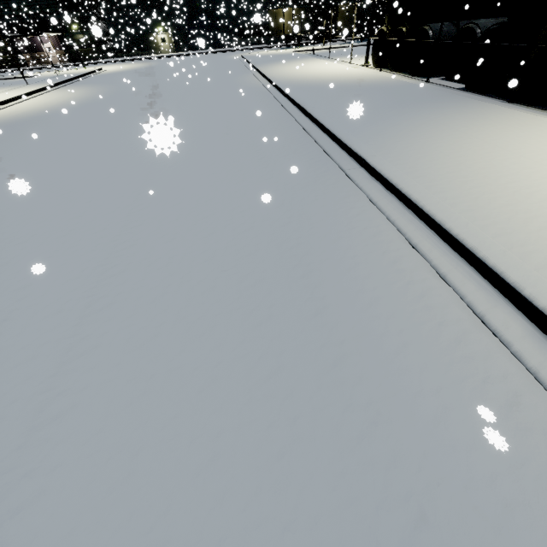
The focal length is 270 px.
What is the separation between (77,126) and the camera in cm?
1085

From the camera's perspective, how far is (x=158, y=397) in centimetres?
251

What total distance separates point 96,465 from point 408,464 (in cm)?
239

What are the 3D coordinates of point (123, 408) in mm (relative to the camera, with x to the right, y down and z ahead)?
(-1349, 1218, 2459)

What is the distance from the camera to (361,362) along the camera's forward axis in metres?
2.64

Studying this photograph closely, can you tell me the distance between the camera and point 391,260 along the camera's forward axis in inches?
147

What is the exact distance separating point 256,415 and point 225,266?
2072 millimetres

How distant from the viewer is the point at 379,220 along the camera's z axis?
4.43 m

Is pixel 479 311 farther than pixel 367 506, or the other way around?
pixel 479 311

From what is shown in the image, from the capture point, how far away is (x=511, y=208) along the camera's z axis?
3988 millimetres

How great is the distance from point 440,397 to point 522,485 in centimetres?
68

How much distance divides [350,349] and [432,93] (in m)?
11.5

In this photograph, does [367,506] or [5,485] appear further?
[5,485]

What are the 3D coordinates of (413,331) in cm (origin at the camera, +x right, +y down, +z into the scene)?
(146, 60, 286)

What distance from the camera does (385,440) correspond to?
2.14m

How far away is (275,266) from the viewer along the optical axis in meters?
3.79

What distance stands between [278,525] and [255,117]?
11186 millimetres

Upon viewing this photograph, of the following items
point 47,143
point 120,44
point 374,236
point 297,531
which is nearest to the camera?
point 297,531

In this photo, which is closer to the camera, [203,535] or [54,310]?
[203,535]

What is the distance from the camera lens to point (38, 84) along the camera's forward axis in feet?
70.3

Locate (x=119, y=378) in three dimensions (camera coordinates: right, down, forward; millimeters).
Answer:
(-1509, 1024, 2676)

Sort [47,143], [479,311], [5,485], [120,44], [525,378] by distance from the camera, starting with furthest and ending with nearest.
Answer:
[120,44]
[47,143]
[479,311]
[525,378]
[5,485]

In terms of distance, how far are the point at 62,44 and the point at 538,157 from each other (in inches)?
2408
